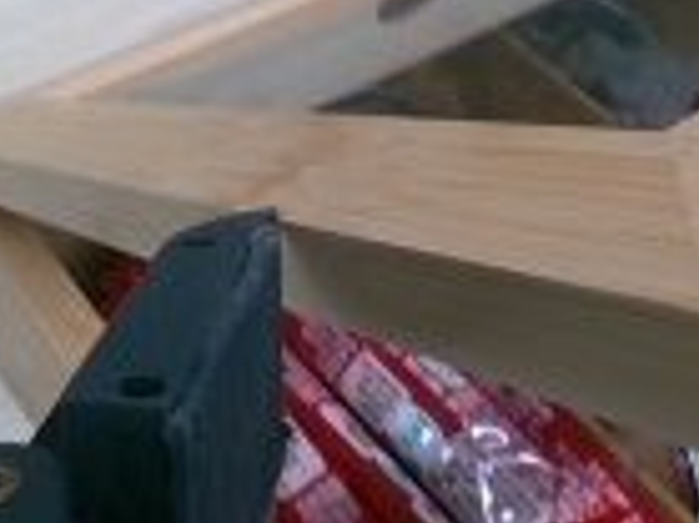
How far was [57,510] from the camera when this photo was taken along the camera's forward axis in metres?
0.068

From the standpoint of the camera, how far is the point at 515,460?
0.689ft

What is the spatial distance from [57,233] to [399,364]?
91 millimetres

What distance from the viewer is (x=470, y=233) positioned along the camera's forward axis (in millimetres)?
92

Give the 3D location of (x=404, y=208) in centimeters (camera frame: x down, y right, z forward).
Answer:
(-0.5, 0.5, 10.3)

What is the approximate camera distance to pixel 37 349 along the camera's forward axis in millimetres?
244

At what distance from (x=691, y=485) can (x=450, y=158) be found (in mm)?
155

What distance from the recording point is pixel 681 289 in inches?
2.93

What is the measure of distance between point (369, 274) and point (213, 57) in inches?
7.81

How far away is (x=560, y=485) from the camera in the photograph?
20.6 centimetres

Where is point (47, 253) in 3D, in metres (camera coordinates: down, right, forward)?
(-0.002, -0.065, 0.245)

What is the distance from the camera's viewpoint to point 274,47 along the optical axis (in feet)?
0.957

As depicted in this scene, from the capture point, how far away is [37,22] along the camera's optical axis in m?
0.410

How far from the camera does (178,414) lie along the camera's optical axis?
7.4cm

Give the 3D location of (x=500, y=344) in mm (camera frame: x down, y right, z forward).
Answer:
(7, 13, 91)

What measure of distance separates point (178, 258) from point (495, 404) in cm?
13.7
